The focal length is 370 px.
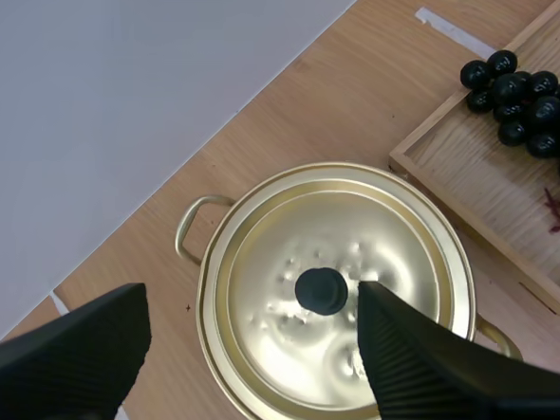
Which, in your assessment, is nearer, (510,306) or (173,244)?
(510,306)

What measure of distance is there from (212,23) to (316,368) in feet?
0.836

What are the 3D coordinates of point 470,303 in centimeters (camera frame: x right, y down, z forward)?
(10.4, 5.2, 20.0)

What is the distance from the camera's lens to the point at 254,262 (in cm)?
24.8

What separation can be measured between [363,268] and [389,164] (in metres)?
0.115

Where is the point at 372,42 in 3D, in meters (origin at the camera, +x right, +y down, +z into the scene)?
(0.088, -0.159, 0.344)

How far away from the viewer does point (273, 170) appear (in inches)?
13.42

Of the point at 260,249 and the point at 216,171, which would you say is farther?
the point at 216,171

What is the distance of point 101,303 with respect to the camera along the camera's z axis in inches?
3.66

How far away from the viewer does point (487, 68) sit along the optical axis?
261 millimetres

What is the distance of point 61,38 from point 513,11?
1.153 ft

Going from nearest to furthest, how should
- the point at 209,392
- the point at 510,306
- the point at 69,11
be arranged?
the point at 69,11 → the point at 510,306 → the point at 209,392

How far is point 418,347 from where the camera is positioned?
72 mm

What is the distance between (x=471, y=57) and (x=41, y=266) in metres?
0.431

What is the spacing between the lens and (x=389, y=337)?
8.7 cm

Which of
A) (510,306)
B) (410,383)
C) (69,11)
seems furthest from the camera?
(510,306)

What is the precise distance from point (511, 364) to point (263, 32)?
0.318m

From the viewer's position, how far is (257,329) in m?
0.236

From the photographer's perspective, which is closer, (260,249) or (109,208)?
(260,249)

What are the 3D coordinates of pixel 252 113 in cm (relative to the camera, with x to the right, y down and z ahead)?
(-2.7, -9.5, 36.4)

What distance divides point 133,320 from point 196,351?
233mm

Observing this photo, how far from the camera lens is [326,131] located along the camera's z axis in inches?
13.19

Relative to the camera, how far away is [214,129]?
0.366m
